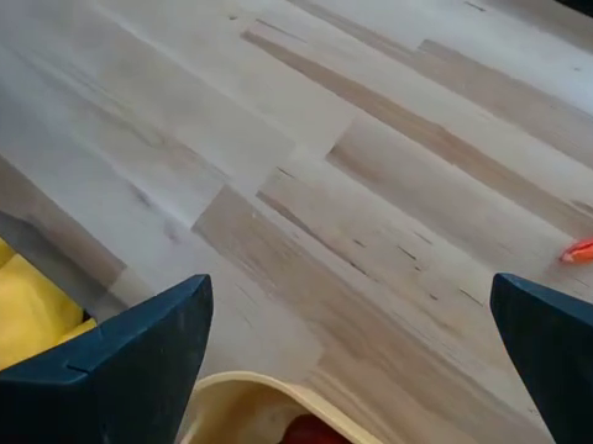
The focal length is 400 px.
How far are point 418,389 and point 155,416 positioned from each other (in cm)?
18.0

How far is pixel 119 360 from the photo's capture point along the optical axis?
68 mm

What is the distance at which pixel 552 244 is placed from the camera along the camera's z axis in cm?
22.6

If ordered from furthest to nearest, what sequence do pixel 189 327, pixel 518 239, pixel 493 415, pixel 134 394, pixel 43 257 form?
pixel 43 257 → pixel 518 239 → pixel 493 415 → pixel 189 327 → pixel 134 394

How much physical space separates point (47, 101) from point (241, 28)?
16.0 cm

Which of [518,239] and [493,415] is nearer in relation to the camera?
[493,415]

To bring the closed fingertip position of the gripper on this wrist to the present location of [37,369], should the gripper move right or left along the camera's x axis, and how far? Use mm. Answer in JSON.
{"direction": "left", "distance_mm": 57}

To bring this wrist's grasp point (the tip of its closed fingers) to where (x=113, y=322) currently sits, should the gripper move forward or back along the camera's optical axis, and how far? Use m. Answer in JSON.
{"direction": "back", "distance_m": 0.029}

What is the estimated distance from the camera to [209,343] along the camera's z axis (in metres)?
0.249

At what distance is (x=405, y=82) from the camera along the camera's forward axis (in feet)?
0.885

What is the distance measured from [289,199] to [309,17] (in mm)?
141

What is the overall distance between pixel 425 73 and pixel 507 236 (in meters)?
0.122

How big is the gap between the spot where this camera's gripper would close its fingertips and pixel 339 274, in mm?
138

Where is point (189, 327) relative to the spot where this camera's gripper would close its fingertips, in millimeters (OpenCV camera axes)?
(-42, 5, -15)

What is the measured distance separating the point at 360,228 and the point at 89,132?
0.212 m

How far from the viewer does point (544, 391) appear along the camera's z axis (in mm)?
83

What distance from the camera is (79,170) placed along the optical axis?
29.9 cm

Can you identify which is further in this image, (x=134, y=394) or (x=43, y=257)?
(x=43, y=257)

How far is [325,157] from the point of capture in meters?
0.267

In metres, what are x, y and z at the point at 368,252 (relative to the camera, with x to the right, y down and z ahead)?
(0.045, 0.019, 0.245)

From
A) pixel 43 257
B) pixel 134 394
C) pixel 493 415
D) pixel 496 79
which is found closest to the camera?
pixel 134 394

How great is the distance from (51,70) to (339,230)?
0.263 metres

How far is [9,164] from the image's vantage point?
1.020 feet

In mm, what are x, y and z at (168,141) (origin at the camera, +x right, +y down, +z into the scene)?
(-90, -57, 291)

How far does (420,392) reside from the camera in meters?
0.220

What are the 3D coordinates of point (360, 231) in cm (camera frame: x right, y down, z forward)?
(4.0, 0.6, 25.0)

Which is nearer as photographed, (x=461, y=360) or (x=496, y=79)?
(x=461, y=360)
